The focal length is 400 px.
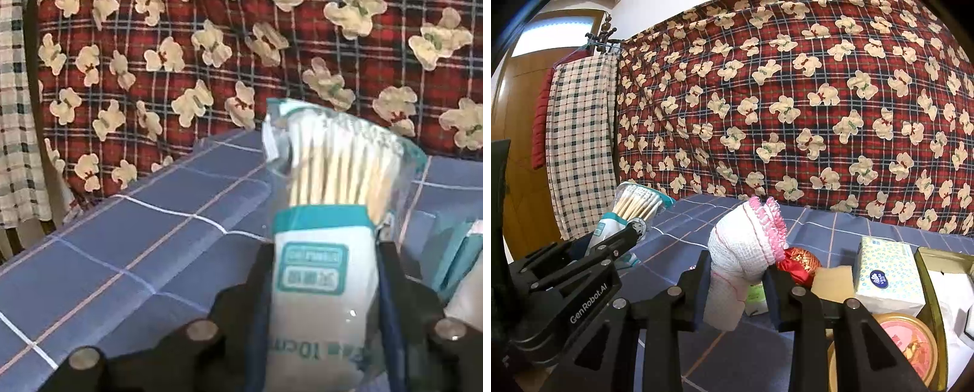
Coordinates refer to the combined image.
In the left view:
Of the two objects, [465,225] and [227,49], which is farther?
[227,49]

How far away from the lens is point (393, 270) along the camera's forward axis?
9.9 cm

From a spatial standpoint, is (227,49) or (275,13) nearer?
(275,13)

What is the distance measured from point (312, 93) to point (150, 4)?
12.81 inches

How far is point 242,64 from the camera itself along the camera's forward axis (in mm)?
563

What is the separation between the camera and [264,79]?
0.56 metres

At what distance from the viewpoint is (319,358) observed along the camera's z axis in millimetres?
88

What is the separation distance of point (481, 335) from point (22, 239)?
1181mm

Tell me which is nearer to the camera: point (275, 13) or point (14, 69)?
point (275, 13)

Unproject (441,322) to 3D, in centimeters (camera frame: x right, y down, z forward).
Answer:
(4.2, 2.9, 7.6)

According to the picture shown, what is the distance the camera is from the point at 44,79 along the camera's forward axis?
71.5 cm

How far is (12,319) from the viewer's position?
0.23m

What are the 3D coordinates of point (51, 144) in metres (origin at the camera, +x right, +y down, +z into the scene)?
(-0.401, -0.095, 0.756)

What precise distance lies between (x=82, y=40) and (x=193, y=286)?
59.9 cm

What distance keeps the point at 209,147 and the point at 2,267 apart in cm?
31.3

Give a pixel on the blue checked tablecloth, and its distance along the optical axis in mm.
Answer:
(92,296), 260 mm

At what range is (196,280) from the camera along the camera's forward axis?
0.28 metres

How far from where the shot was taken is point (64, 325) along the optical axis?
232 mm
